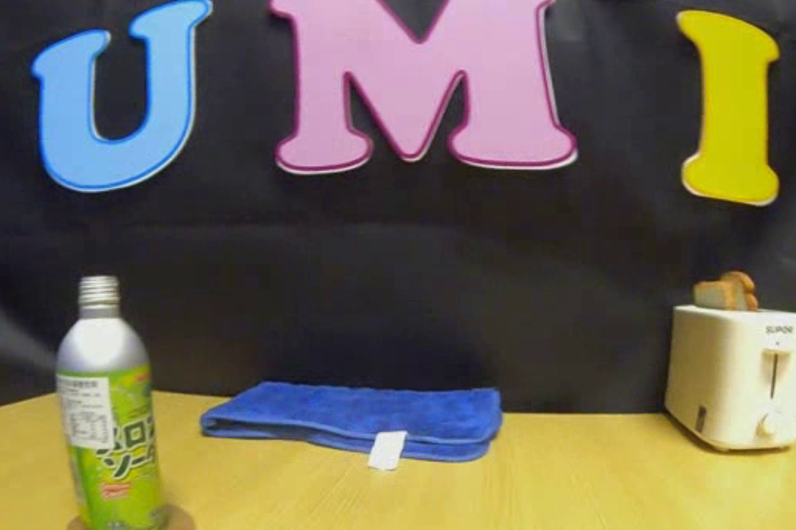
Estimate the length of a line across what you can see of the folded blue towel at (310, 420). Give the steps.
True size ≈ 36.8 cm
Edges: (201, 417), (499, 426)
Size in the image = √((499 - 201)² + (426 - 417)²) = 298 px
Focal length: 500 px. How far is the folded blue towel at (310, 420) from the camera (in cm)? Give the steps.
Depth = focal length × true size / size in the image = 500 × 36.8 / 298 = 61.7 cm
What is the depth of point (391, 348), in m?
0.677
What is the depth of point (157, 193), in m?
0.643
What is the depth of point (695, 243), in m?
0.520
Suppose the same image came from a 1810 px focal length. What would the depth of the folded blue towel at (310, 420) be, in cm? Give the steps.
Depth = focal length × true size / size in the image = 1810 × 36.8 / 298 = 223.5 cm
